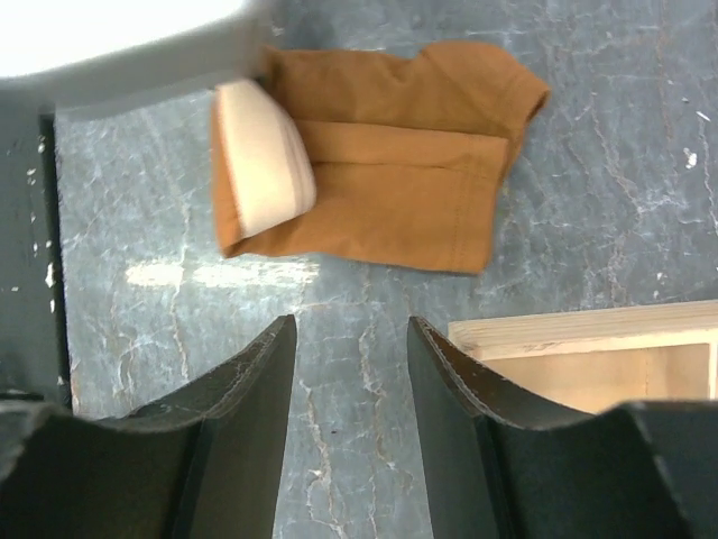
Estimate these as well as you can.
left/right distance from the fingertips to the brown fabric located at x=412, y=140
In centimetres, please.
3.0 to the right
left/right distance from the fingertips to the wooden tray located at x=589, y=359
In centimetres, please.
13.6 to the right
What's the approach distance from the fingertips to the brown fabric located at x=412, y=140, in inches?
4.3
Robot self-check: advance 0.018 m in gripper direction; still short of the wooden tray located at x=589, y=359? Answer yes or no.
yes
